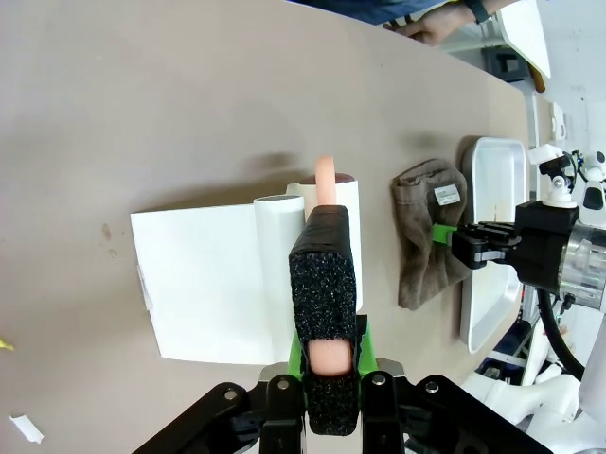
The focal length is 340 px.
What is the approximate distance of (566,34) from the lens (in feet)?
6.841

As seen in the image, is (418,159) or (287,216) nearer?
(287,216)

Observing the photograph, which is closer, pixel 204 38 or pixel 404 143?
pixel 204 38

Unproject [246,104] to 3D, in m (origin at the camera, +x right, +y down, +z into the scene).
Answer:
(-0.042, -0.095, 0.242)

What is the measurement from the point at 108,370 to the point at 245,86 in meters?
0.227

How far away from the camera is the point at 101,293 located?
191 mm

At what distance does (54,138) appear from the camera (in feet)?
0.531

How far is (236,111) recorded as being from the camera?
23.8 centimetres

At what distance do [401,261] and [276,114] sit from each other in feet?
0.736

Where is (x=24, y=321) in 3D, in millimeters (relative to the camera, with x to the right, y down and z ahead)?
(-173, 55, 158)

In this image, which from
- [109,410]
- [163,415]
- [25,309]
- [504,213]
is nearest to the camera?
[25,309]

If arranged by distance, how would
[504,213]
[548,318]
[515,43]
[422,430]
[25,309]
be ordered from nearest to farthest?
[422,430]
[25,309]
[548,318]
[504,213]
[515,43]

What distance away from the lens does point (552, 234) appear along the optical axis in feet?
0.923

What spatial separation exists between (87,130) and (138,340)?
141 mm

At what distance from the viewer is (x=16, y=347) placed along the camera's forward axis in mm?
154

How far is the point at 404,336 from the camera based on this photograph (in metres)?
0.413

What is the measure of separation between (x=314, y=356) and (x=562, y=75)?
3.576m

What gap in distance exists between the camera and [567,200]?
0.896 feet

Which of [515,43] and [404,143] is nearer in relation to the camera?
[404,143]

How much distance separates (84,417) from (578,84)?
364.5 centimetres

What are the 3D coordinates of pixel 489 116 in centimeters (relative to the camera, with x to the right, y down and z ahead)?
(32.9, -20.5, 52.6)

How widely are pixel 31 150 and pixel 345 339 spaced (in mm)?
198

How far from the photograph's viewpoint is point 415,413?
0.088 meters
